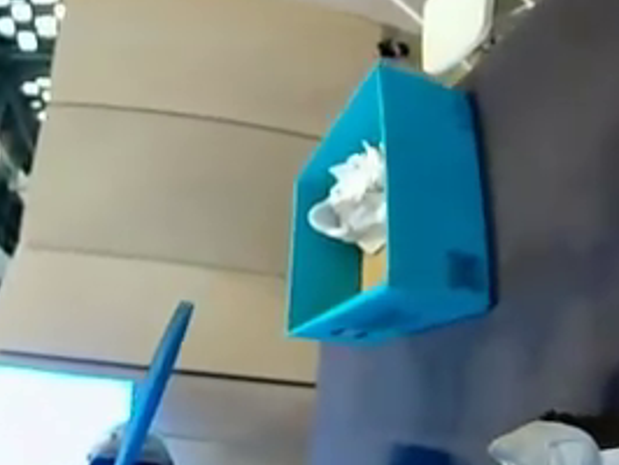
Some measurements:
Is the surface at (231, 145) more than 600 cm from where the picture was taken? no
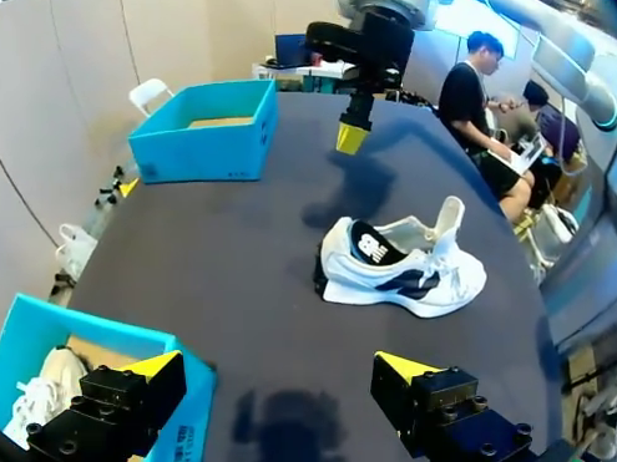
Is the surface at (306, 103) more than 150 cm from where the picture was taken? no
